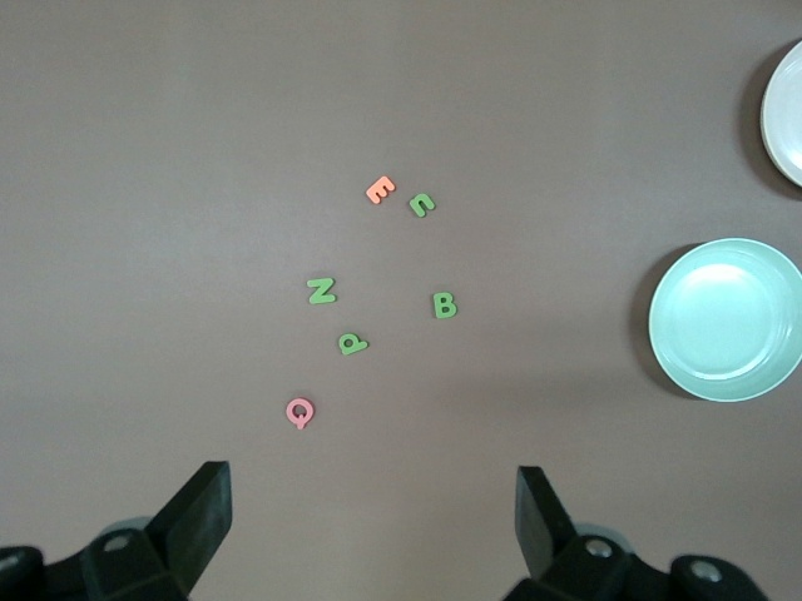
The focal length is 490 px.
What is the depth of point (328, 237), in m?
0.597
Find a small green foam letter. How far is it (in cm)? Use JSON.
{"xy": [444, 299], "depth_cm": 59.9}
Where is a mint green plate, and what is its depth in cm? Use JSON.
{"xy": [724, 313], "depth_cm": 59.8}
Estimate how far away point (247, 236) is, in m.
0.597
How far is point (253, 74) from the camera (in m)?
0.585
